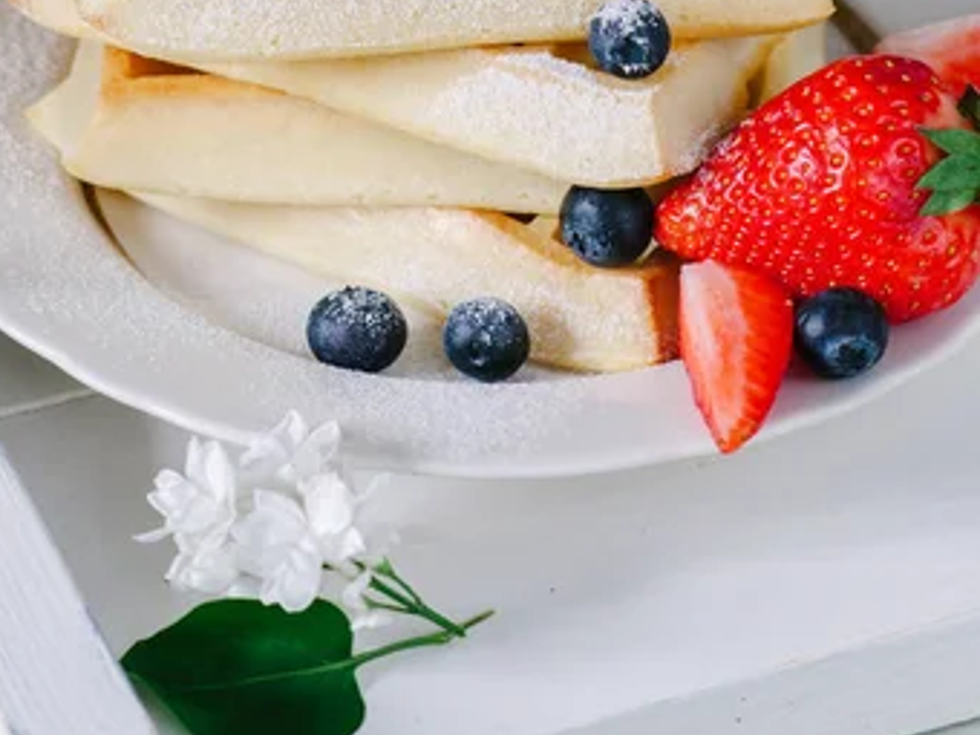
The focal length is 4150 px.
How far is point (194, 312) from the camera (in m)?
0.581
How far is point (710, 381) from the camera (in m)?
0.556
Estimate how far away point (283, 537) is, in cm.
54.4
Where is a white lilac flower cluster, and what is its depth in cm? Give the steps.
Pixel: (272, 520)
Endpoints: (151, 497), (387, 543)
Size in the image = √((387 − 151)² + (543 − 497)²) = 240 px
Physical size ≈ 3.2 cm
Distance = focal length × physical size / size in the image = 4150 × 3.2 / 240 = 55.3 cm
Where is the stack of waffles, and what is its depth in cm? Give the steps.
Pixel: (439, 67)
Endpoints: (36, 108), (825, 15)
Size in the image = √((825 − 36)² + (108 − 15)²) = 794 px
Physical size ≈ 11.3 cm
Distance = focal length × physical size / size in the image = 4150 × 11.3 / 794 = 59.1 cm
